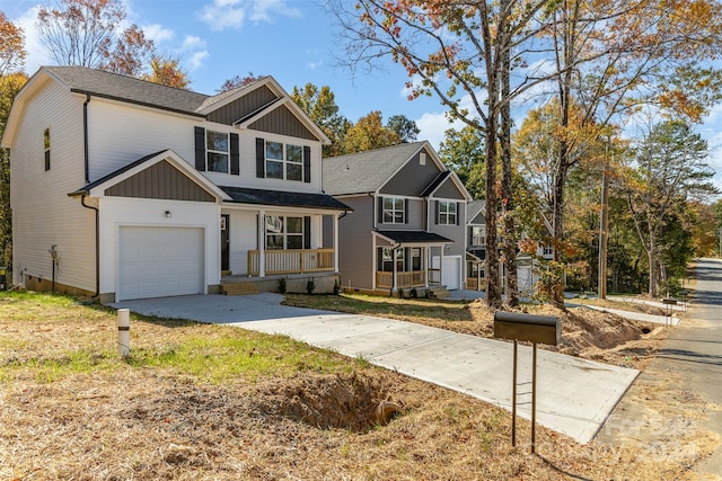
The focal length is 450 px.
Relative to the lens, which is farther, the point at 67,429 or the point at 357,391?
the point at 357,391

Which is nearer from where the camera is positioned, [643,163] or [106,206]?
[106,206]

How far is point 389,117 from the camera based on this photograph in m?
60.4

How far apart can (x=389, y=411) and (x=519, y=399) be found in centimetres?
175

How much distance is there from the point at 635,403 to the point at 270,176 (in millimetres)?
14033

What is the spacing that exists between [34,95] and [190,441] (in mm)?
17224

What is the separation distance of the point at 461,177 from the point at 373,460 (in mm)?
47560

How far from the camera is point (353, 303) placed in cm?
1436

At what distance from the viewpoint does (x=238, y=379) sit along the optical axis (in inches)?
207

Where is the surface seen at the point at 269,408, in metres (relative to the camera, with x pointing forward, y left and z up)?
(4.60, 0.94, -1.72)

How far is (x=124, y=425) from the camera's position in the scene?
388cm

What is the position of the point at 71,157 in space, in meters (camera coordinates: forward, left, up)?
(13.43, 8.67, 2.50)

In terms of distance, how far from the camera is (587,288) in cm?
4306

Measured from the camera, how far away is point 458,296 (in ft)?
83.6

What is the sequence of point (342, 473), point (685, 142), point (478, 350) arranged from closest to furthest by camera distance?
point (342, 473) → point (478, 350) → point (685, 142)

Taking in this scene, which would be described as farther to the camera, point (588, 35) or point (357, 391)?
point (588, 35)

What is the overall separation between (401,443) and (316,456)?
36.6 inches

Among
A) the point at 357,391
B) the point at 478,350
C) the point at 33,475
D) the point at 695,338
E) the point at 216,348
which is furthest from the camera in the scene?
the point at 695,338

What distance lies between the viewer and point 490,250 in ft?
40.2

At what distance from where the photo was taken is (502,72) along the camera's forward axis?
1272 centimetres

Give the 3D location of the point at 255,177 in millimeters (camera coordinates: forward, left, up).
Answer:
(16766, 3944, 2362)

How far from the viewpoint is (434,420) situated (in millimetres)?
4938

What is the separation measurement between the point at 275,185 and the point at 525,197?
9495 millimetres
